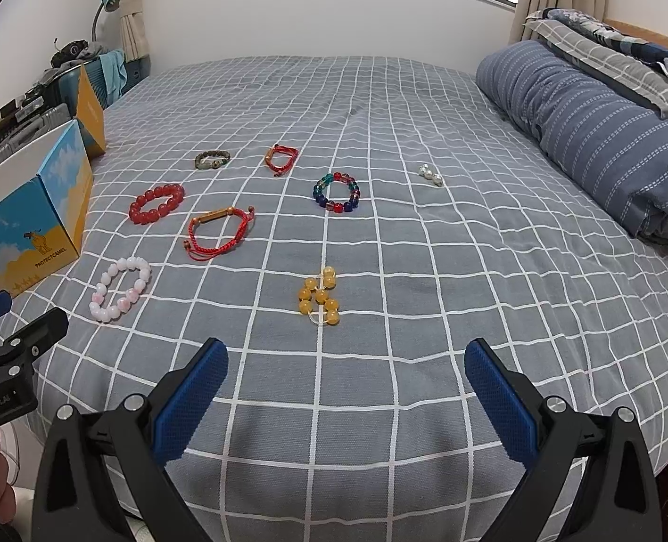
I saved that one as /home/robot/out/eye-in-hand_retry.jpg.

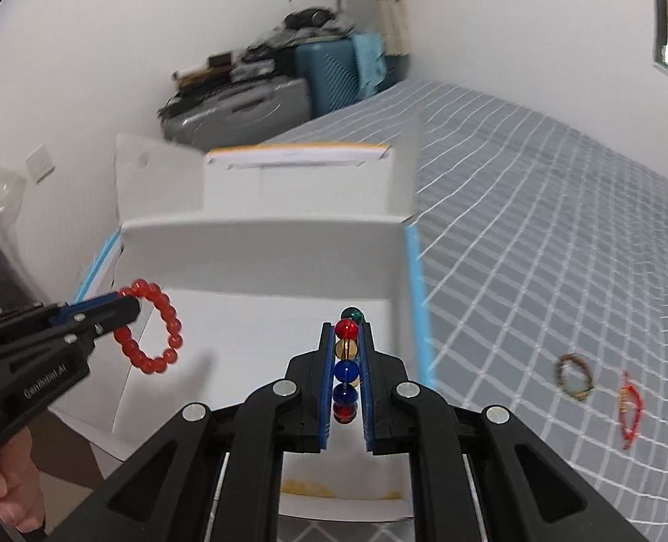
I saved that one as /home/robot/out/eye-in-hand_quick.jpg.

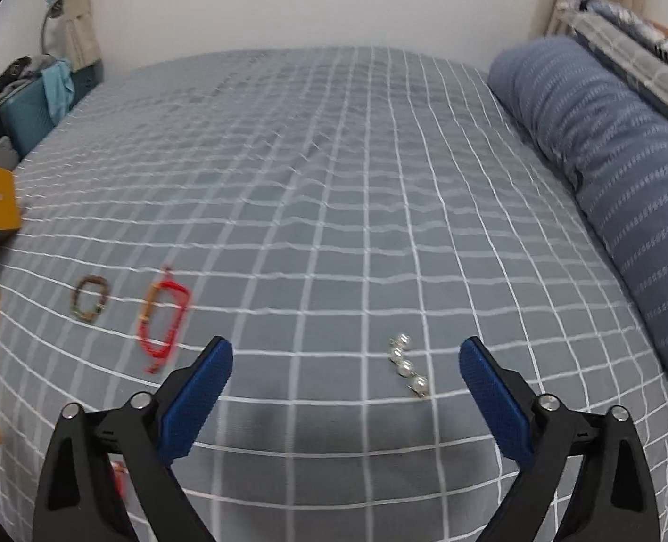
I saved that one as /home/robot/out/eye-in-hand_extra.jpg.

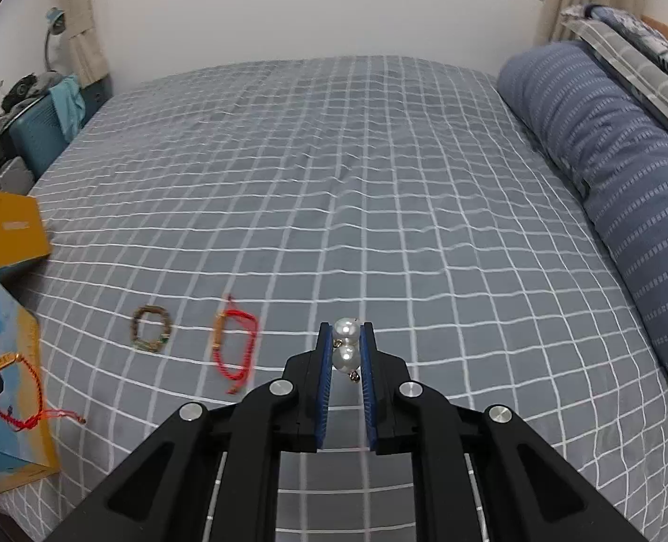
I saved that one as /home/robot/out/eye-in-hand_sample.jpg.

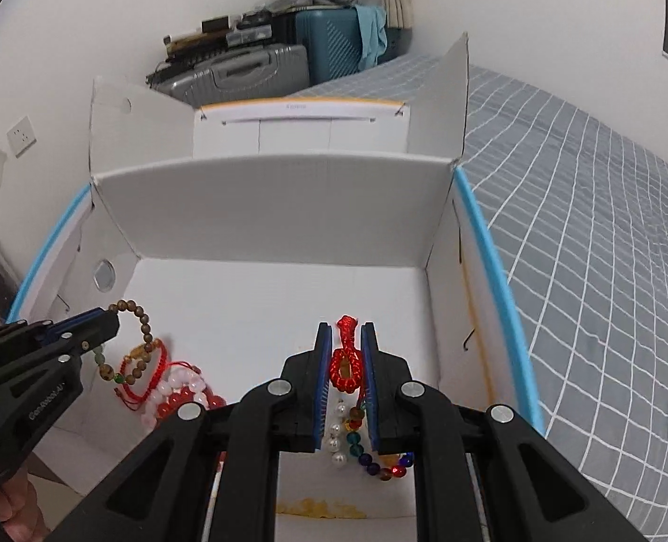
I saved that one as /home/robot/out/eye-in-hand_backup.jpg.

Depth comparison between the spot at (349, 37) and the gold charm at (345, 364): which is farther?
The spot at (349, 37), it's more distant.
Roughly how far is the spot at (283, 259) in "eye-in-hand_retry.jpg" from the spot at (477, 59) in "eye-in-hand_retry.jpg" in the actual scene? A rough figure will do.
Best guess: 1239 mm.
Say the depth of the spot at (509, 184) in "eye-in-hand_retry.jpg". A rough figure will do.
It's 362 mm away.
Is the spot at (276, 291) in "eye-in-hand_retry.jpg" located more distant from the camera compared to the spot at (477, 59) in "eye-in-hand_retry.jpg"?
No
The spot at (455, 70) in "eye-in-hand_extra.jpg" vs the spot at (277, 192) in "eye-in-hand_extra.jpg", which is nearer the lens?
The spot at (277, 192) in "eye-in-hand_extra.jpg" is closer to the camera.
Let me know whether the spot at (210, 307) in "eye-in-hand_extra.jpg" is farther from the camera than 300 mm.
No
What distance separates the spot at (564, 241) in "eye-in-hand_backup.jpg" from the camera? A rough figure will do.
Close to 308 mm.
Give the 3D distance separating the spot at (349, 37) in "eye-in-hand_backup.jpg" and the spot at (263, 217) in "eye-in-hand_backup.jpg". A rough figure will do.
Best guess: 867 mm.
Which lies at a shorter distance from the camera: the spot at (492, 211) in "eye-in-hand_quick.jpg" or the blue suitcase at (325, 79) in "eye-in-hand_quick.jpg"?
I'd say the spot at (492, 211) in "eye-in-hand_quick.jpg".
